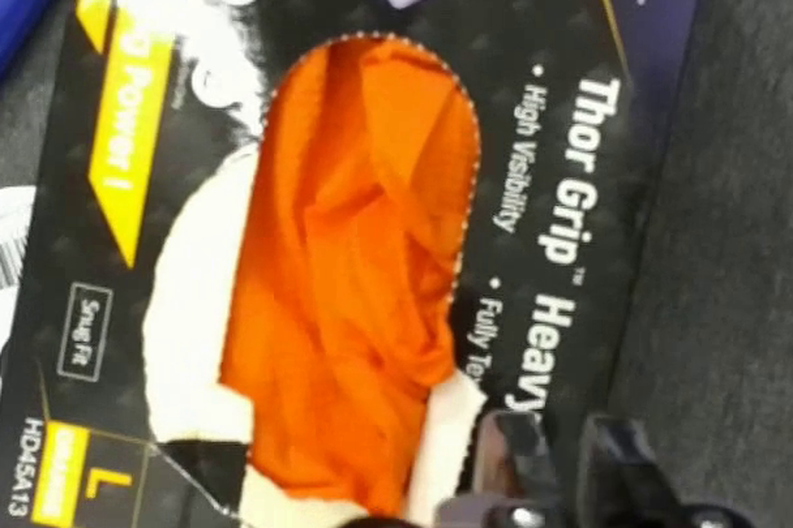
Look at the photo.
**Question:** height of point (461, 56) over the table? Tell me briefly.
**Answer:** Its height is 8.8 cm.

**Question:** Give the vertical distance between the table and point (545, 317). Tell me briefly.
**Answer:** It's 8.4 cm up.

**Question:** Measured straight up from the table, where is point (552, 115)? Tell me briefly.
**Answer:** Its height is 8.5 cm.

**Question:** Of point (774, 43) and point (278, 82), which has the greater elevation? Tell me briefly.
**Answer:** Point (278, 82) is higher.

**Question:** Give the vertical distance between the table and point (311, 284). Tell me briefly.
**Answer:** It's 9.2 cm up.

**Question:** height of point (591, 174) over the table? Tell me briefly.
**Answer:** It's 8.3 cm up.

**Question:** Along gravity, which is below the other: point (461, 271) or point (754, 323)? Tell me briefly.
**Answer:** It's point (754, 323).

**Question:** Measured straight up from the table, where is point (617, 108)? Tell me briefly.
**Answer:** It's 8.3 cm up.

